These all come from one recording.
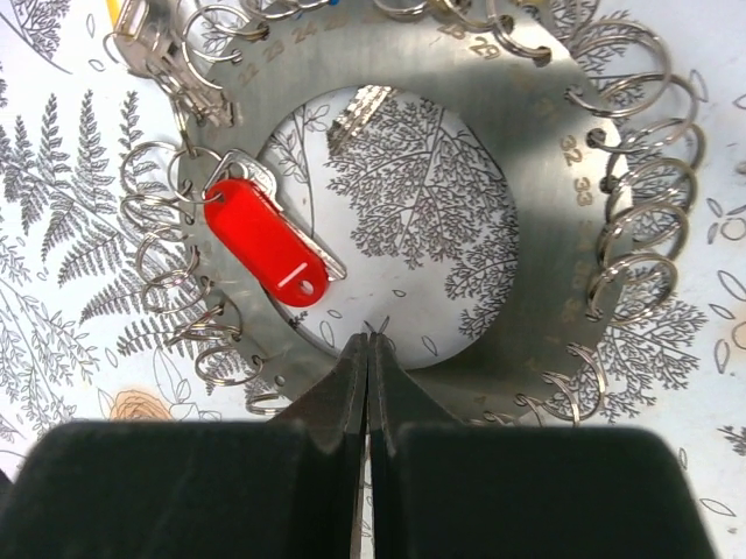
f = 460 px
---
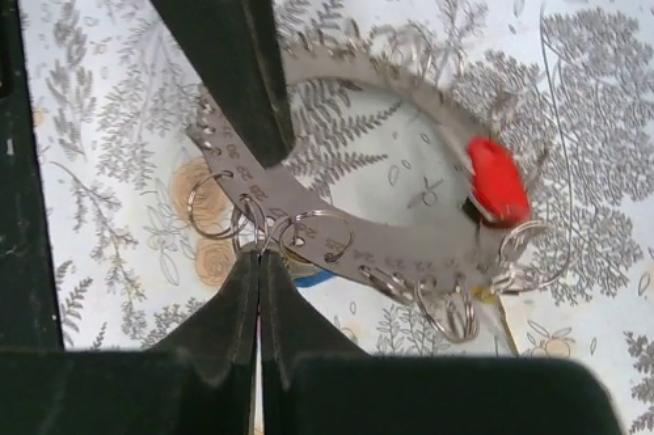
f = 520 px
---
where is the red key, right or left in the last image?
right

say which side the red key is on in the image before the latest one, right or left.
left

